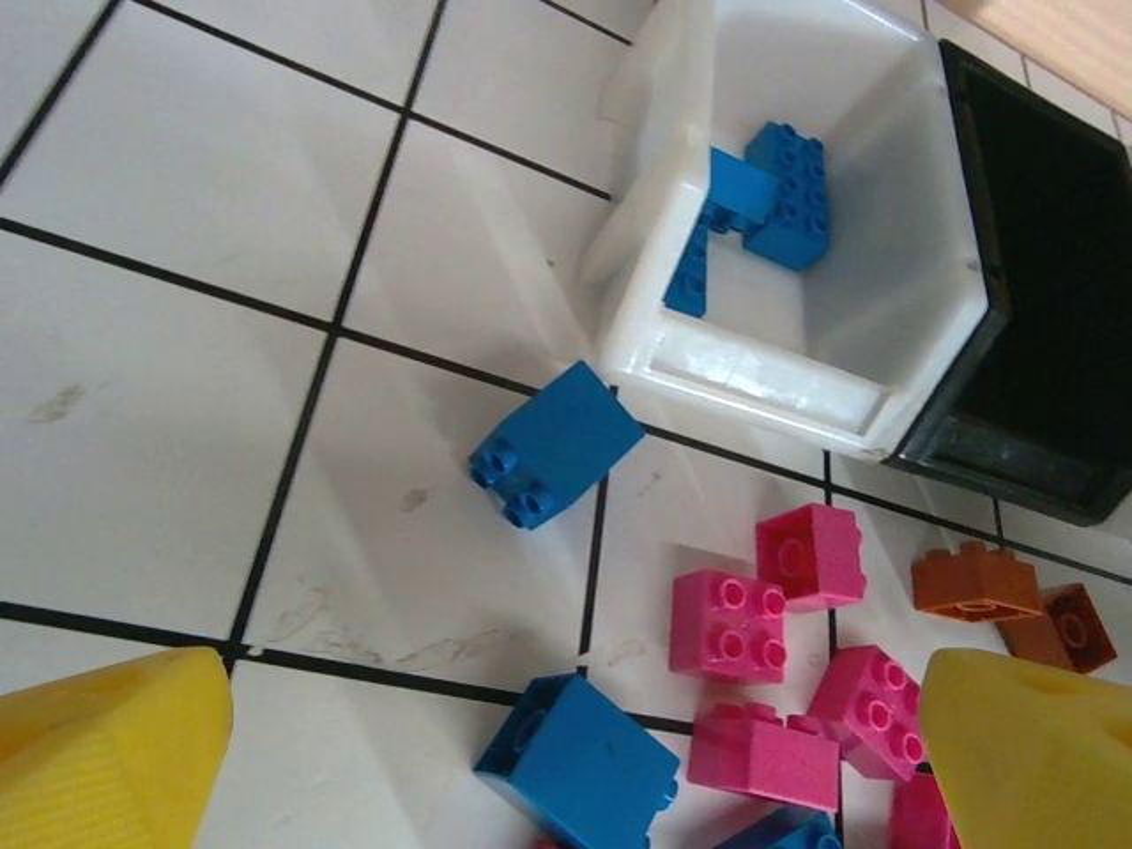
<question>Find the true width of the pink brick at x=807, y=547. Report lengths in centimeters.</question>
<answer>About 3.6 cm</answer>
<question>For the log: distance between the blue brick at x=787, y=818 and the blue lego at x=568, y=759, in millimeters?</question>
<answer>About 88 mm</answer>
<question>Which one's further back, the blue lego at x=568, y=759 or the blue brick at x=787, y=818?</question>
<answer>The blue brick</answer>
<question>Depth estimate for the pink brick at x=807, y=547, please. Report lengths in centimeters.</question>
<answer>About 23.5 cm</answer>
